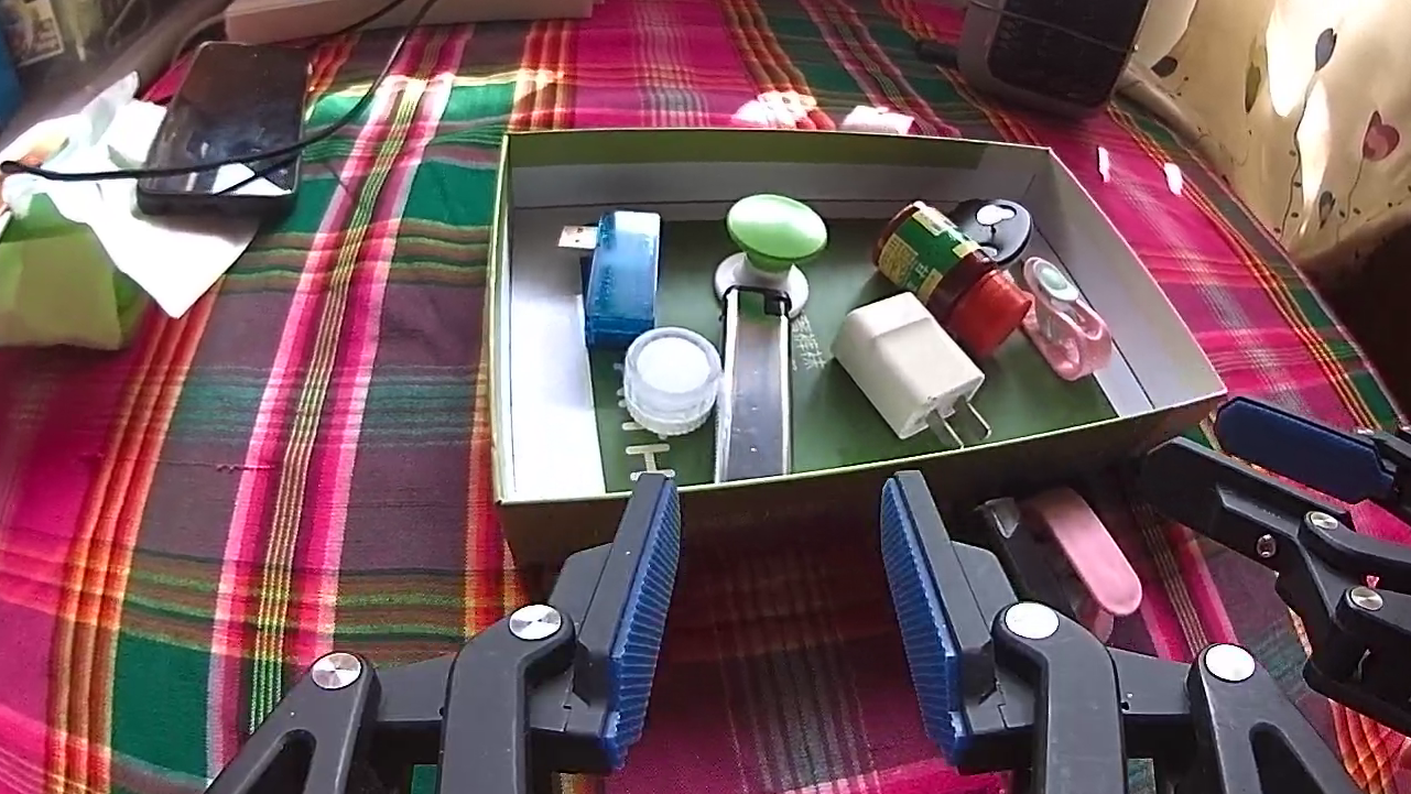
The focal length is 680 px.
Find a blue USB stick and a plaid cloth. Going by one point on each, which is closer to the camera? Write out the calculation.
Blue USB stick: at (626, 251), depth ≈ 22.0 cm
Plaid cloth: at (266, 555), depth ≈ 14.0 cm
Depths: 14.0 < 22.0
Answer: plaid cloth
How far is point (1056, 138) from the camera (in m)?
0.403
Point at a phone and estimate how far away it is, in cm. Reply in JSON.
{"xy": [240, 97], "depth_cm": 24.4}
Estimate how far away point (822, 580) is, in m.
0.174
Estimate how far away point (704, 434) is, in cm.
19.7
